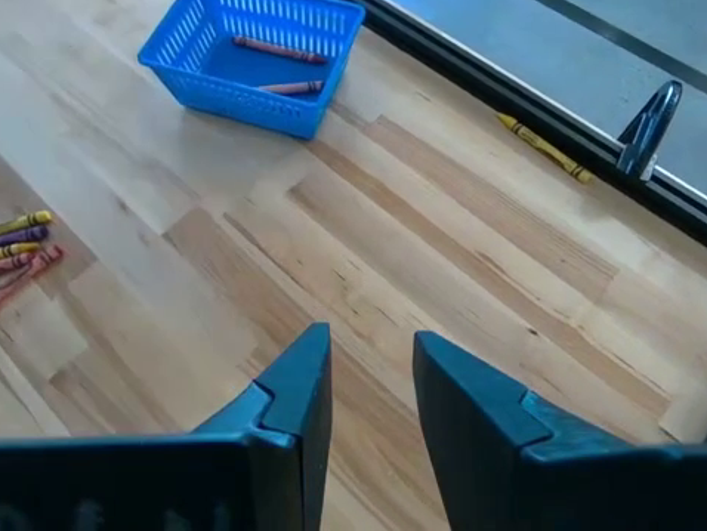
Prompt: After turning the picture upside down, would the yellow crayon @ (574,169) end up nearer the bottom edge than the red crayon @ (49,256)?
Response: Yes

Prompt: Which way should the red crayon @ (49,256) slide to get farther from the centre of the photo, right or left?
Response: Left

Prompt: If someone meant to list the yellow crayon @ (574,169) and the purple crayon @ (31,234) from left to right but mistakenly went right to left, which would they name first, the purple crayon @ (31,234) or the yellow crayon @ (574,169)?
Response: The yellow crayon

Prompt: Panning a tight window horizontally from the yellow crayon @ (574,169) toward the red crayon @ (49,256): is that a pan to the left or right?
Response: Left

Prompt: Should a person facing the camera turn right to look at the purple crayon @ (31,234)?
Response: Yes

